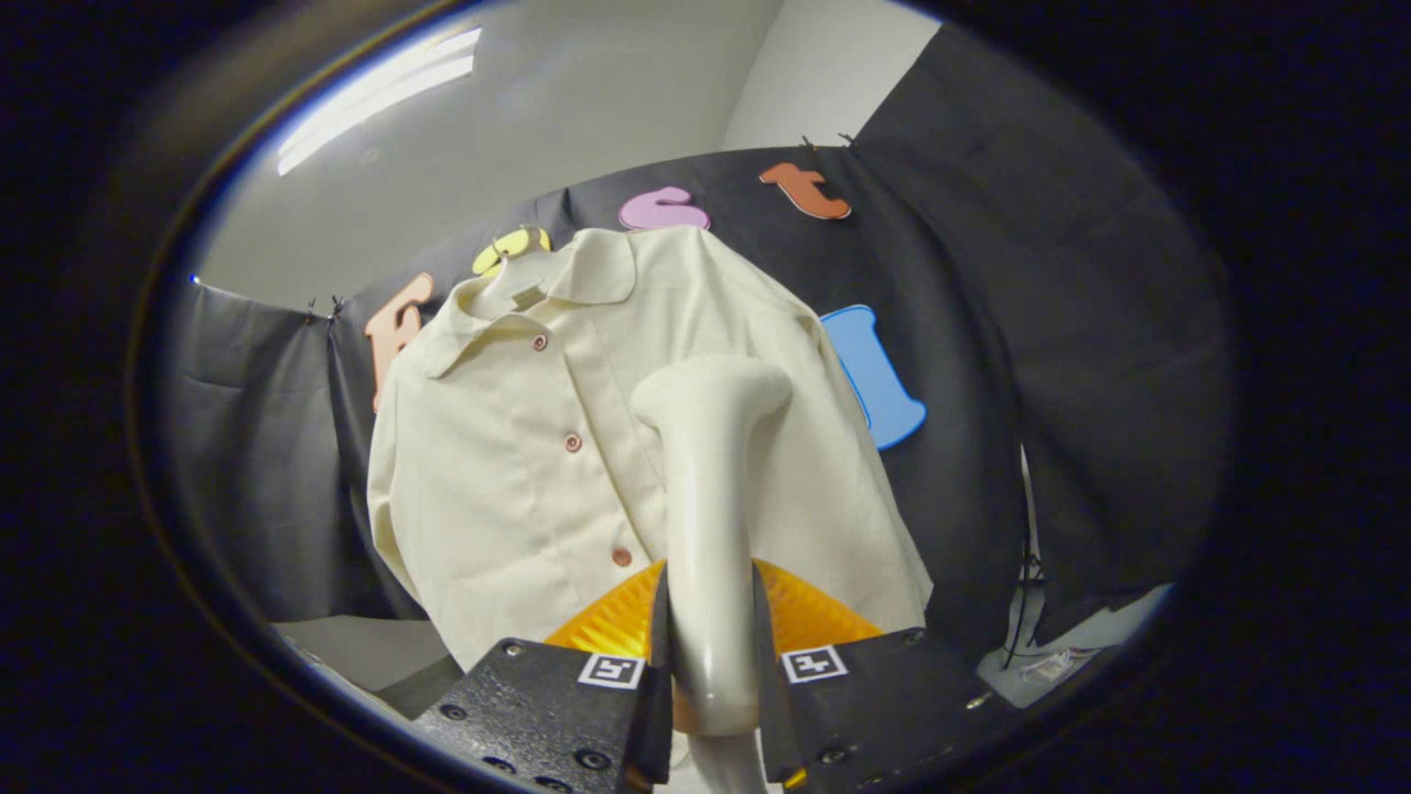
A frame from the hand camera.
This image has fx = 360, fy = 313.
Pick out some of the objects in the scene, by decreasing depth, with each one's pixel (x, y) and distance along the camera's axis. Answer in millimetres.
orange letter cutout: [799, 186], 779 mm
blue letter cutout: [892, 415], 633 mm
cream button-up shirt: [514, 481], 241 mm

